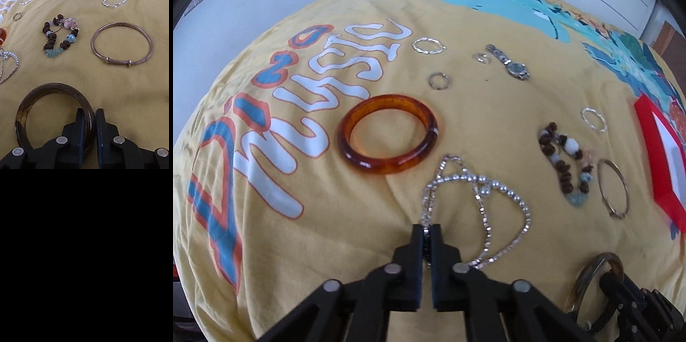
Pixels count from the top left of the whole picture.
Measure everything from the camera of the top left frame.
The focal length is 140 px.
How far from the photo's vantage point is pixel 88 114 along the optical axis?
11.0 cm

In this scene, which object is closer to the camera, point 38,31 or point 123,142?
point 123,142

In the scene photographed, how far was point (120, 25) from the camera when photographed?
15.7cm

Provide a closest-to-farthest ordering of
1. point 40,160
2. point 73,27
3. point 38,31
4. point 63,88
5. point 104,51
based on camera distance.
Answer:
point 40,160 < point 63,88 < point 104,51 < point 73,27 < point 38,31

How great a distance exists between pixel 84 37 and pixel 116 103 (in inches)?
3.46

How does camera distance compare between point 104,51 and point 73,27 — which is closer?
point 104,51

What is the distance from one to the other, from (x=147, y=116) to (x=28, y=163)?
91mm

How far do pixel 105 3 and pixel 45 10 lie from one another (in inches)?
4.20

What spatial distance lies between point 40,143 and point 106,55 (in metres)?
0.107

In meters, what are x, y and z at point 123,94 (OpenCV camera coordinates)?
(0.034, 0.009, 0.119)

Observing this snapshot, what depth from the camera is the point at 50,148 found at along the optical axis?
72mm

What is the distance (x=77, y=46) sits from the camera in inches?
6.17

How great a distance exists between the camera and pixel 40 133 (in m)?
0.119

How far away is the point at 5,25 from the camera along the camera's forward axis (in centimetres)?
23.3

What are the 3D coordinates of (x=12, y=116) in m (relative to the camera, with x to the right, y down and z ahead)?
(-0.075, 0.034, 0.132)

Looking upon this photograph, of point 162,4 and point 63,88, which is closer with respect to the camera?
point 63,88

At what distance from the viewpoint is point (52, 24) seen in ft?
0.618

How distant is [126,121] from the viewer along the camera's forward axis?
107 millimetres

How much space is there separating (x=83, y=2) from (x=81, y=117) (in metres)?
0.183

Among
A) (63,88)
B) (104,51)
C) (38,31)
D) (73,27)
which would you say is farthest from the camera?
(38,31)

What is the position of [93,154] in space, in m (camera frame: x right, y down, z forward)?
(0.006, 0.055, 0.102)

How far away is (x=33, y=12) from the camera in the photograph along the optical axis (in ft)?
0.746

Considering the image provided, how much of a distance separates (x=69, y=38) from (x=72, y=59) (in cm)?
2.9
